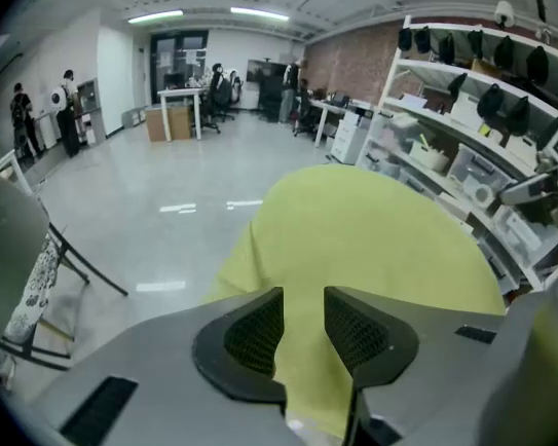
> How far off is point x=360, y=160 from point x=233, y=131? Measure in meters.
around 2.32 m
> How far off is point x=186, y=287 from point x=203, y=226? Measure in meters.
around 0.43 m
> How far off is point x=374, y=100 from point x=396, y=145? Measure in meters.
around 1.48 m
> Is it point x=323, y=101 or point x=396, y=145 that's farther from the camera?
point x=323, y=101
